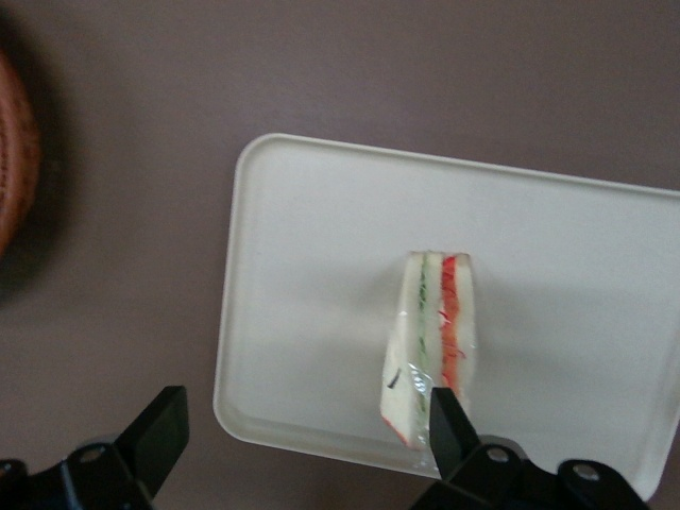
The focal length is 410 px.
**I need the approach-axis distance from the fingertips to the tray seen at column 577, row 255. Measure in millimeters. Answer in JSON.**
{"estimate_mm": 162}

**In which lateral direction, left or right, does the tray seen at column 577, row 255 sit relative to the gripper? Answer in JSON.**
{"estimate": "right"}

